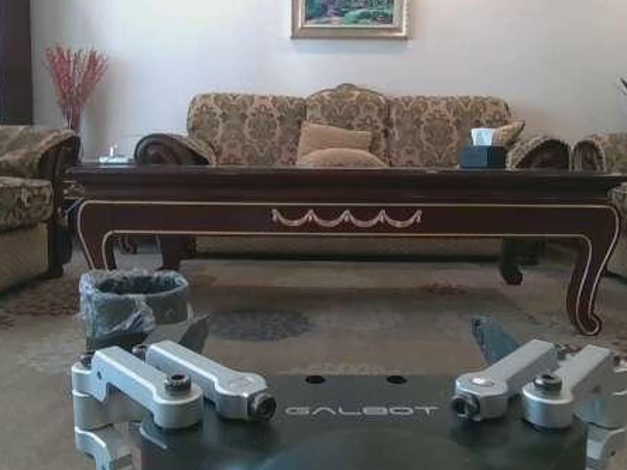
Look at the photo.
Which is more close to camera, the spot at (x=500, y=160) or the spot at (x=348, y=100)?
The spot at (x=500, y=160)
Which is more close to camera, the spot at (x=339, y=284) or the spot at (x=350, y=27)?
The spot at (x=339, y=284)
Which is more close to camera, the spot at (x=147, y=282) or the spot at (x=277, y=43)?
The spot at (x=147, y=282)
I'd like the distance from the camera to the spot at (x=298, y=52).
About 12.3 feet
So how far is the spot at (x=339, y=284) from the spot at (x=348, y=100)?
About 5.0 feet
